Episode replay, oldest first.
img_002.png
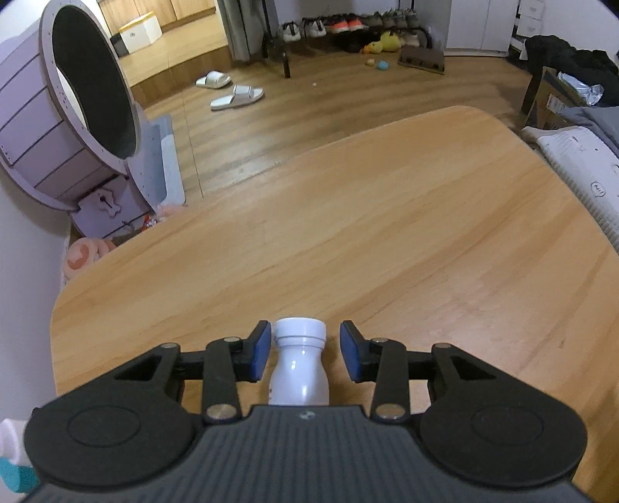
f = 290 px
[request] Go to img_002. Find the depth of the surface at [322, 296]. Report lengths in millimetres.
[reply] roughly 196 millimeters
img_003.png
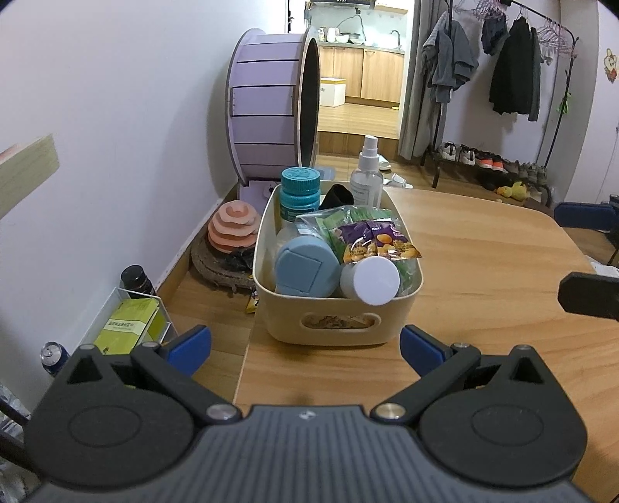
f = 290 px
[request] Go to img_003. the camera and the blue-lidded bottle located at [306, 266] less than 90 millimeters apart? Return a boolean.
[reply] false
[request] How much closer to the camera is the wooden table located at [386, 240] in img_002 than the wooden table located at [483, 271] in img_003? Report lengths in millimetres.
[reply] 126 millimeters
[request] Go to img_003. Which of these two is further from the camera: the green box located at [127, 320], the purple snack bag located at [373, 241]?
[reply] the green box
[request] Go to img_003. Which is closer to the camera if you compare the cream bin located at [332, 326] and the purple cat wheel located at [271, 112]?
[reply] the cream bin
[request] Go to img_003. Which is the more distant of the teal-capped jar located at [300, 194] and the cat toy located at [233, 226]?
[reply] the cat toy
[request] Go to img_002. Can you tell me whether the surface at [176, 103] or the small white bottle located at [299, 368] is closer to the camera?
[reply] the small white bottle located at [299, 368]
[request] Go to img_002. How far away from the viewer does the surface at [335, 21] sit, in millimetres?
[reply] roughly 1237 millimeters
